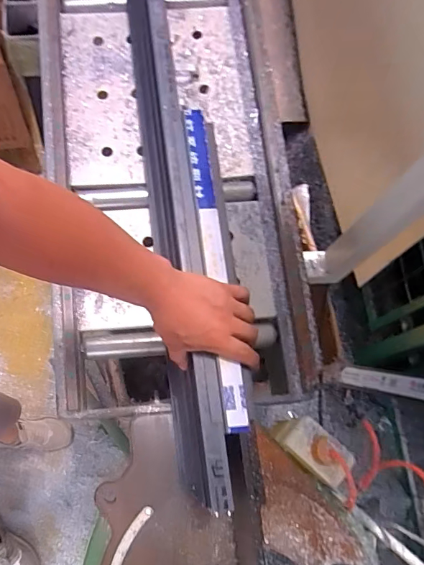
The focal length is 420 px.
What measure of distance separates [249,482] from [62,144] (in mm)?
607

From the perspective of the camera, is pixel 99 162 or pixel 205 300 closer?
pixel 205 300

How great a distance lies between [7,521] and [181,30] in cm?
132.3

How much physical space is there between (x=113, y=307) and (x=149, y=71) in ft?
1.225

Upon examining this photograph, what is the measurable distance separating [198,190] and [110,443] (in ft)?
3.110

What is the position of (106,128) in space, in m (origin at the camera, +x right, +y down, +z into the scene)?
(-0.189, -0.250, 0.755)

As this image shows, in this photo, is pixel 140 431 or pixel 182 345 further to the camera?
pixel 140 431

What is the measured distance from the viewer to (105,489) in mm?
529

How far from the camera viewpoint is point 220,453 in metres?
0.478

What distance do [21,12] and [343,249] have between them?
2.991ft

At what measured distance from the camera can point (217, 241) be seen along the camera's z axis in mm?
574

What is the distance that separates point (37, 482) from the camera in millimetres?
1145

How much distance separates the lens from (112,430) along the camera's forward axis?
2.527 ft

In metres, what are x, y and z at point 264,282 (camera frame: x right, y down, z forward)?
(0.075, 0.012, 0.709)

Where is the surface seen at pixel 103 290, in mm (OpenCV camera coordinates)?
(-119, 13, 443)

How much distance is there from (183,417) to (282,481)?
16.8 centimetres

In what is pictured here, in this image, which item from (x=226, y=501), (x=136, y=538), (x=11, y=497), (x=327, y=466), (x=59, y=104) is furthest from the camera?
(x=11, y=497)

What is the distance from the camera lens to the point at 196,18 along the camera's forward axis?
0.871 m

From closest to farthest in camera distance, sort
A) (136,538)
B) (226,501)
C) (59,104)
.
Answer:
(226,501) → (136,538) → (59,104)

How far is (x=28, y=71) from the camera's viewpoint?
1021mm

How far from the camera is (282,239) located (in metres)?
0.741

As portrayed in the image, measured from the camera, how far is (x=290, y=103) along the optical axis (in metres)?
1.745
